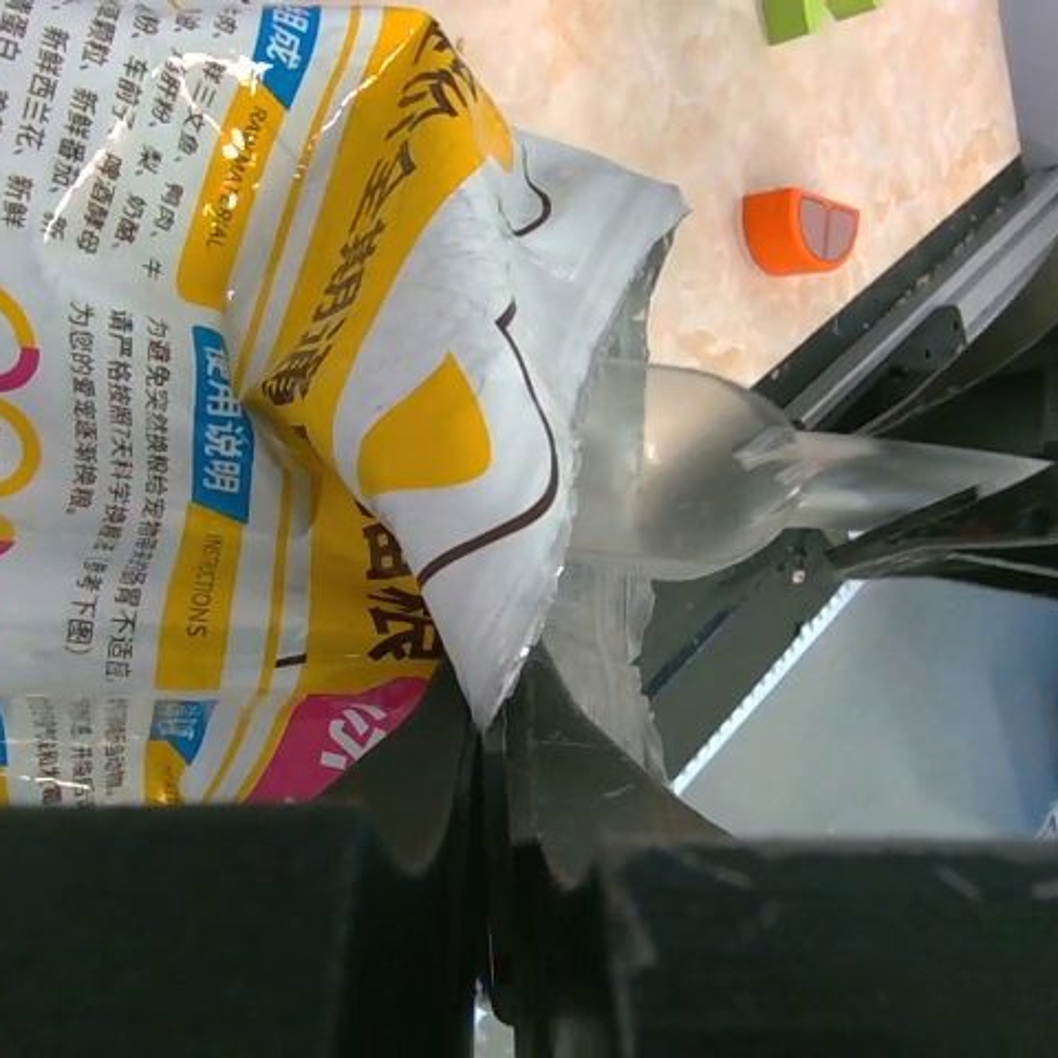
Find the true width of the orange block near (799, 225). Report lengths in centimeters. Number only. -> 4.2
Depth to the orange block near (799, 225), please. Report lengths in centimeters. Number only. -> 49.7
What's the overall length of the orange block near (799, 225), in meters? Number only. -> 0.066
